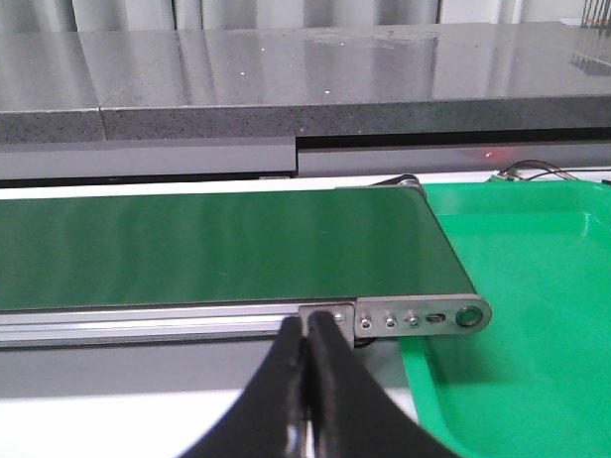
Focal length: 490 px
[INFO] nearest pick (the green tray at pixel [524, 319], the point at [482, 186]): The green tray at pixel [524, 319].
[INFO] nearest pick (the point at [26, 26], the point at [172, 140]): The point at [172, 140].
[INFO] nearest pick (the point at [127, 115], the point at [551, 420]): The point at [551, 420].
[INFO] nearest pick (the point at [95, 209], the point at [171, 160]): The point at [95, 209].
